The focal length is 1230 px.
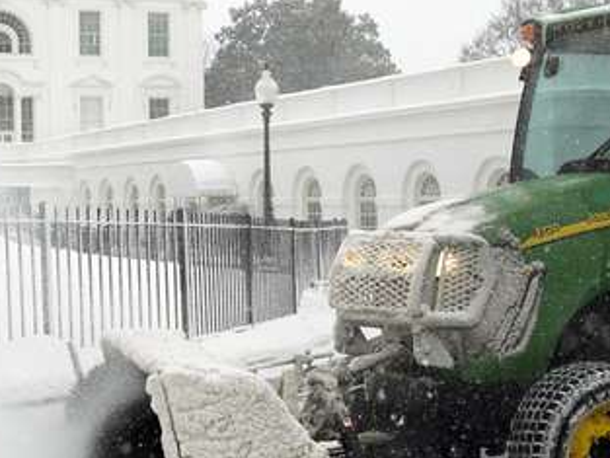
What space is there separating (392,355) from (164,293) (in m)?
7.51

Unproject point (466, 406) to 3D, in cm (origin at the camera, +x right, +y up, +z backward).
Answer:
(75, -83, -593)

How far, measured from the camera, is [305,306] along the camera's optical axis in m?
14.2

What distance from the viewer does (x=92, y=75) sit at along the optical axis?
6247 cm

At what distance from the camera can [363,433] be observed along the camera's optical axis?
588cm

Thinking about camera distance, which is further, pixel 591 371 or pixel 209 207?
pixel 209 207

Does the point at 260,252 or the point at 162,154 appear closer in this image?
the point at 260,252

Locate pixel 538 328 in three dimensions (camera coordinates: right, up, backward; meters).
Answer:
(1.07, -0.46, -5.86)

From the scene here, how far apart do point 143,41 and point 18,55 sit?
6678mm

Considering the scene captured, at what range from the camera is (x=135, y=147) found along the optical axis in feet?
145

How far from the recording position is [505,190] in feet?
20.2

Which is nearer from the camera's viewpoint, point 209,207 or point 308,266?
point 308,266

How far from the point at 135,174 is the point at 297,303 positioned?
30.7 metres

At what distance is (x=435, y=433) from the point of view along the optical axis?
5.90 meters

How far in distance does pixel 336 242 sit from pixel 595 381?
9.85 meters

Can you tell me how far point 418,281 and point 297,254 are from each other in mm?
9210

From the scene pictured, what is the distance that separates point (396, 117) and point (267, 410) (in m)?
24.8

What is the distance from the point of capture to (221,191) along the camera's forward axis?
35455 millimetres

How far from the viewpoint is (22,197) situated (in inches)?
1797

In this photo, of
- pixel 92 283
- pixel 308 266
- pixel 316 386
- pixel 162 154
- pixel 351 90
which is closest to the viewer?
pixel 316 386

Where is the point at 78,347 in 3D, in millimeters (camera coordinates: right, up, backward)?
(-2204, -1162, -11898)

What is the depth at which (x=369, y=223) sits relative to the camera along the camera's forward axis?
32273mm

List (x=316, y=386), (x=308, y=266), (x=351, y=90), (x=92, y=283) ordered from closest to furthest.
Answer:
(x=316, y=386) → (x=92, y=283) → (x=308, y=266) → (x=351, y=90)
